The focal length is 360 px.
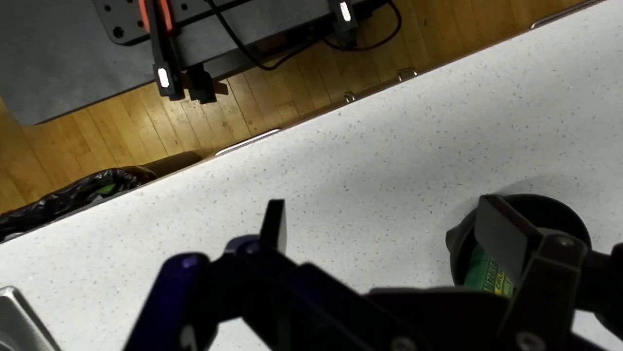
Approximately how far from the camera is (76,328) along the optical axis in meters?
0.387

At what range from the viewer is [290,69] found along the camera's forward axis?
1.186 meters

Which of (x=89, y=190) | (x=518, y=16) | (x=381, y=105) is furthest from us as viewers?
(x=518, y=16)

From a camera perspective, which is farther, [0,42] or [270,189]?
[0,42]

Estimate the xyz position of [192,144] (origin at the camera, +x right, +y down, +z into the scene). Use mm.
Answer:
(-425, -94, 1239)

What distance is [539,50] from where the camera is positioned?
1.101 feet

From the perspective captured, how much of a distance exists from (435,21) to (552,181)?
950 millimetres

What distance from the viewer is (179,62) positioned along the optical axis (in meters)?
0.403

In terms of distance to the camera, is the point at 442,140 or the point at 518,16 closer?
the point at 442,140

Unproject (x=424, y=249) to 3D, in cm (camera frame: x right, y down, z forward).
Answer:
(11.6, 8.2, 37.6)

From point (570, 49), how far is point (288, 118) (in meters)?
0.950

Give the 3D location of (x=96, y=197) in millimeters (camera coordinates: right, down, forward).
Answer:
(-453, 54, 738)

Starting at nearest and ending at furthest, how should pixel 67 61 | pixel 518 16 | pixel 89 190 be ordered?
pixel 67 61, pixel 89 190, pixel 518 16

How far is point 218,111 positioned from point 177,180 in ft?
2.975

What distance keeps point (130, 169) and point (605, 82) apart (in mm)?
788

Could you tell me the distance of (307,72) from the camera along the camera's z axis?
1.189 m

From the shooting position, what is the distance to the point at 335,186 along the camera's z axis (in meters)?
0.359

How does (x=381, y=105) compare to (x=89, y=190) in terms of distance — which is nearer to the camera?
(x=381, y=105)

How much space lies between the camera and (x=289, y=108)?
1.216 m

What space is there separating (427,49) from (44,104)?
1081mm

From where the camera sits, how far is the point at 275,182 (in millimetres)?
356

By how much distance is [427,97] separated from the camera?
34.2 cm

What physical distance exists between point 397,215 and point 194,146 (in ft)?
3.340
